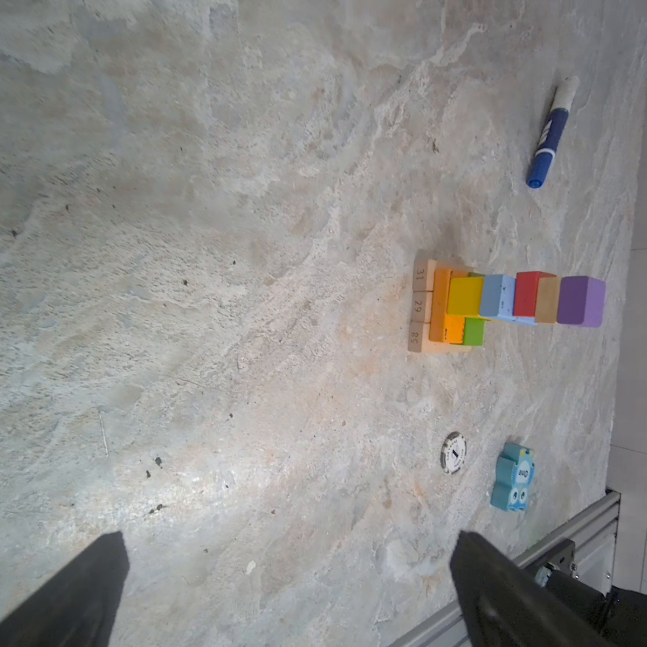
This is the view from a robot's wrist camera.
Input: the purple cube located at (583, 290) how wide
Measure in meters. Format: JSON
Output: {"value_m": 0.031}
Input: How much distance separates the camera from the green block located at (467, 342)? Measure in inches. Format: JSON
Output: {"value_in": 12.6}
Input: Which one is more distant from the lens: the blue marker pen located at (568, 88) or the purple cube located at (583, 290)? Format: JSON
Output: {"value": "blue marker pen"}
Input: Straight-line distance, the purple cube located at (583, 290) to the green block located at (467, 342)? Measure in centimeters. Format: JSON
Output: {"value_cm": 9.5}
